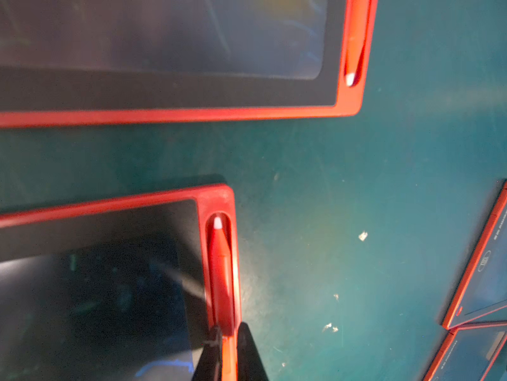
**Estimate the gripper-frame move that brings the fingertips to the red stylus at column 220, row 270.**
0.1 in to the left, 1.2 in up, 0.1 in forward

